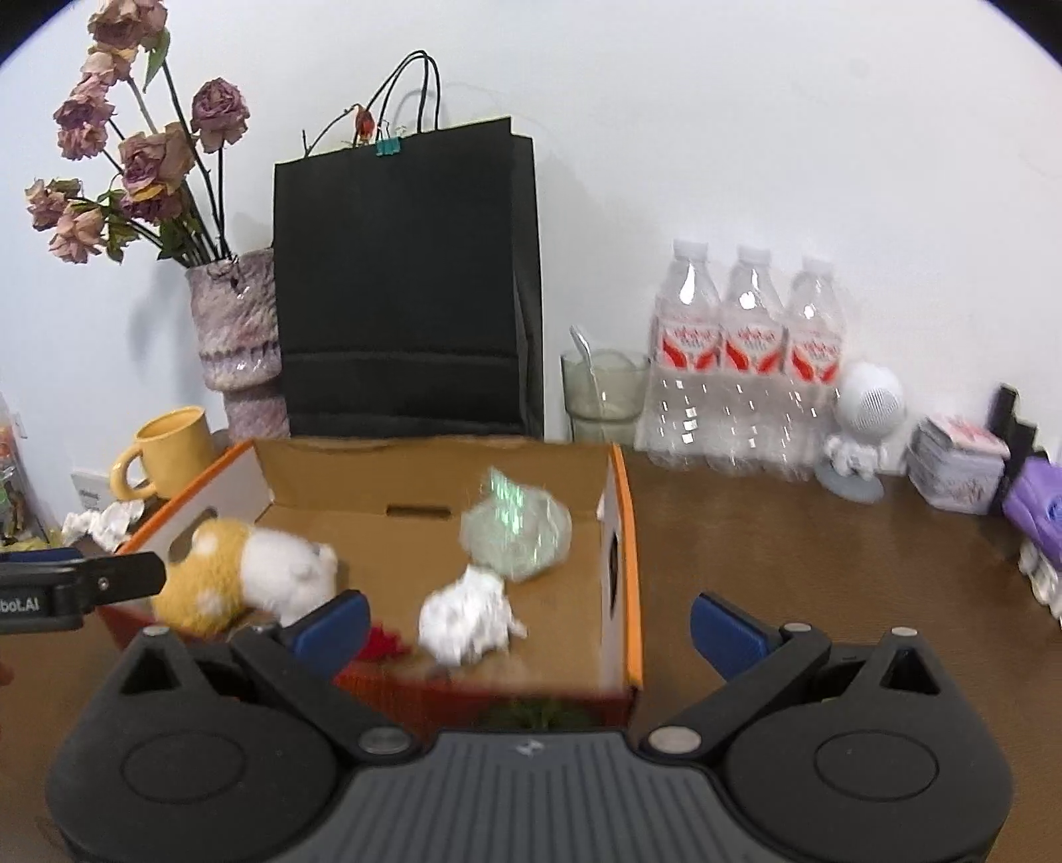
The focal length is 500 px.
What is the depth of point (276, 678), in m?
0.066
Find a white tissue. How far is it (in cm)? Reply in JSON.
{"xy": [466, 619], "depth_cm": 27.6}
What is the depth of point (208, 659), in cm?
7.2
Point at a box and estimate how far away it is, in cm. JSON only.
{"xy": [389, 504], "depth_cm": 42.2}
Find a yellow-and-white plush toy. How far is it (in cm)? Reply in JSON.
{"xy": [237, 567], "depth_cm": 28.4}
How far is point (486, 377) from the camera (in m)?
0.416
